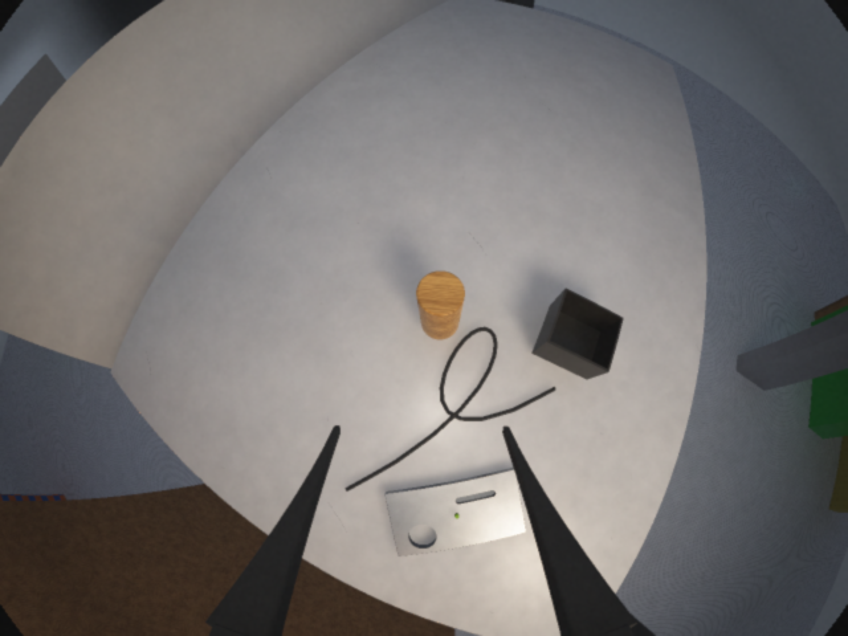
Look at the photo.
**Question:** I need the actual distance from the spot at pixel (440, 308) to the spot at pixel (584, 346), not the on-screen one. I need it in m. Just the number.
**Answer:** 0.173

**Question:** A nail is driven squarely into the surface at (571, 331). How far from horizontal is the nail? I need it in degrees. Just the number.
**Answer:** 90

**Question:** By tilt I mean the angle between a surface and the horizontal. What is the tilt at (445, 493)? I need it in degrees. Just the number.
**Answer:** 0

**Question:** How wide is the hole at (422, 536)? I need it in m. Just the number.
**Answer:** 0.027

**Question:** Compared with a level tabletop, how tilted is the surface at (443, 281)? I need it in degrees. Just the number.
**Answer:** 0

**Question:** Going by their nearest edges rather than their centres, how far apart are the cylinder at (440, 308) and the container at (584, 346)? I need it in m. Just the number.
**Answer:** 0.080

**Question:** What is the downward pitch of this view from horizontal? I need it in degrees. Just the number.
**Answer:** 72

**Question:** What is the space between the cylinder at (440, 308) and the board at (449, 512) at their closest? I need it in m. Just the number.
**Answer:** 0.139

